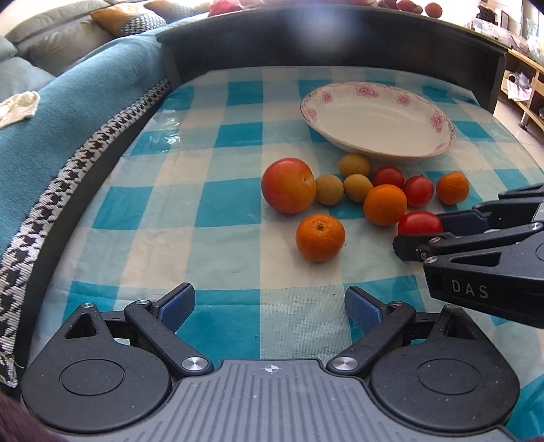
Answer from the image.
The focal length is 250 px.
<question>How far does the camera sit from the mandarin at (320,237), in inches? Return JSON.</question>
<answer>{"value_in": 6.4}</answer>
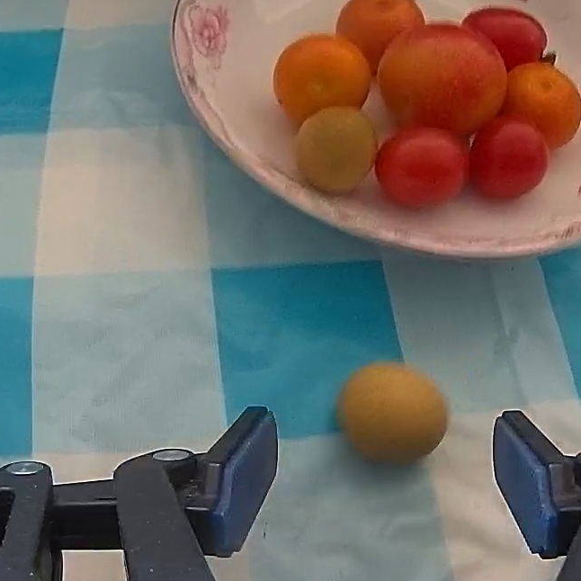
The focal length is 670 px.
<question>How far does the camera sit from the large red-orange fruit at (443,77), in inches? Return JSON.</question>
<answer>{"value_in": 8.4}</answer>
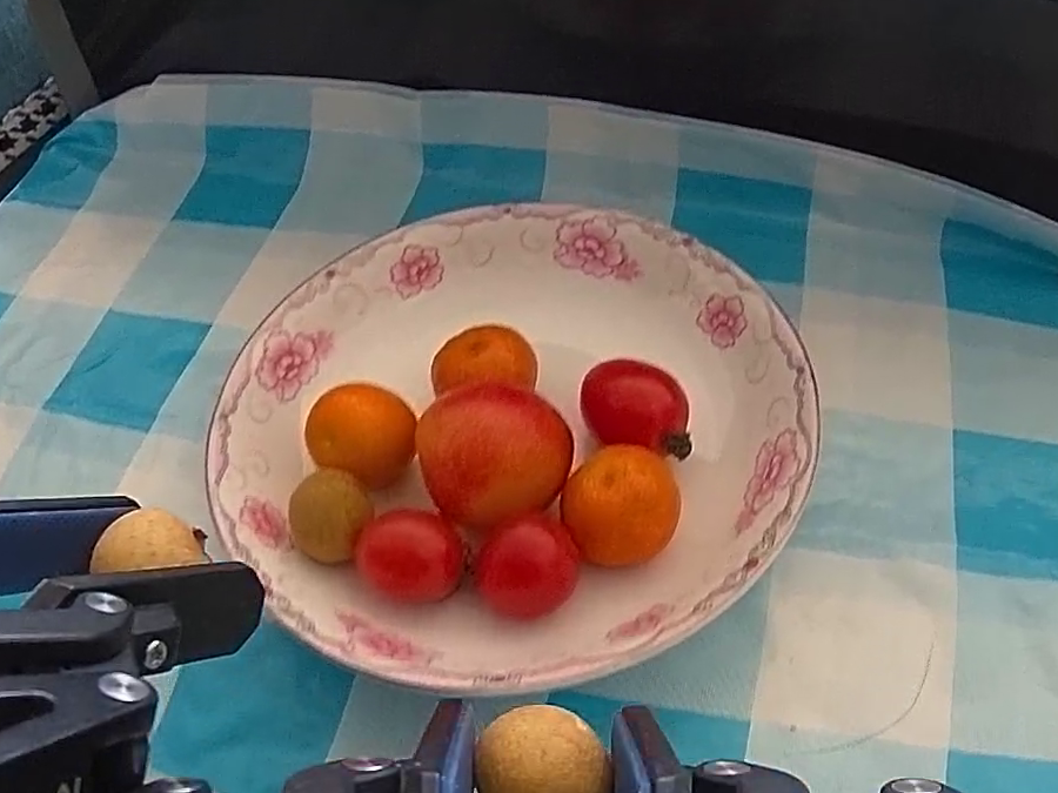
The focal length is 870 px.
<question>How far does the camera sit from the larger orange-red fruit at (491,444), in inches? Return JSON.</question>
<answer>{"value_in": 9.3}</answer>
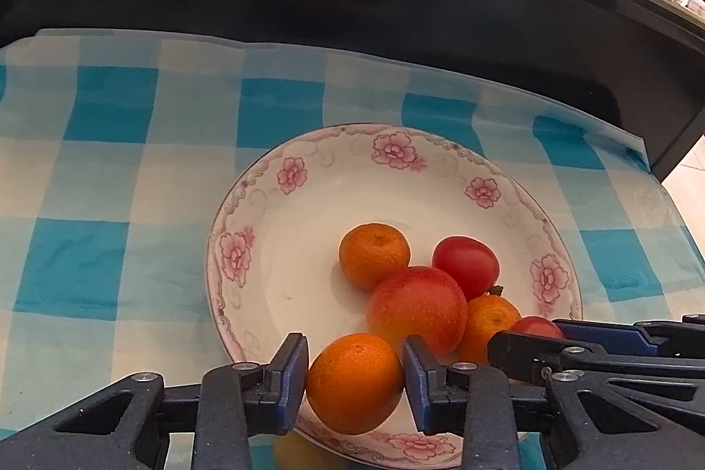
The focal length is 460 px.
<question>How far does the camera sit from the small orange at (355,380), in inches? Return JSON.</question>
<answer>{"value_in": 5.2}</answer>
